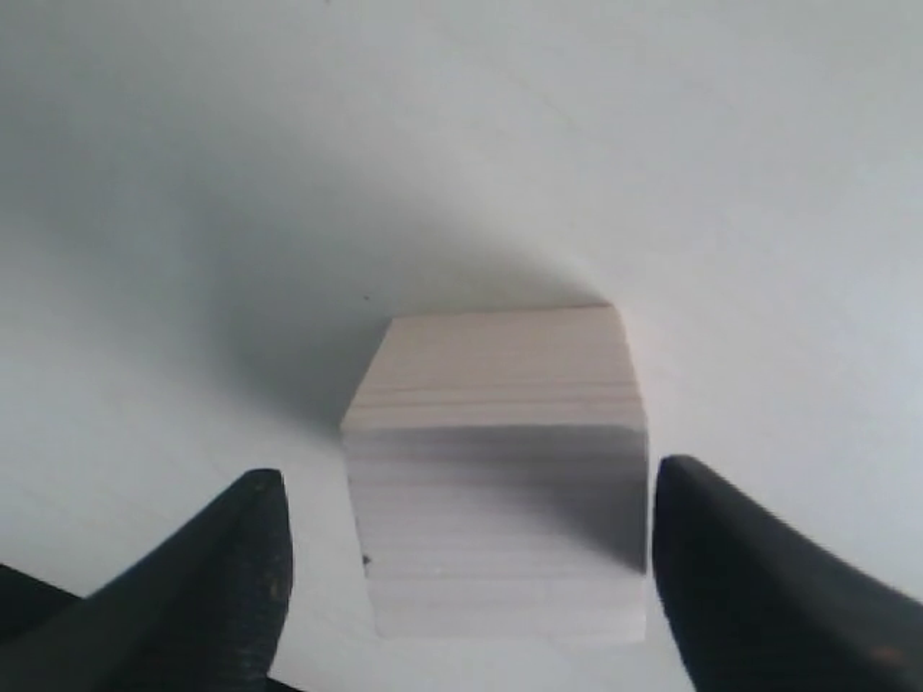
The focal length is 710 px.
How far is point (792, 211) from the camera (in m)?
0.142
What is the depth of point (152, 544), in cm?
19.4
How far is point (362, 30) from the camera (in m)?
0.135
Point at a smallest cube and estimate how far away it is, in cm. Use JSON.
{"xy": [495, 428], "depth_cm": 10.7}
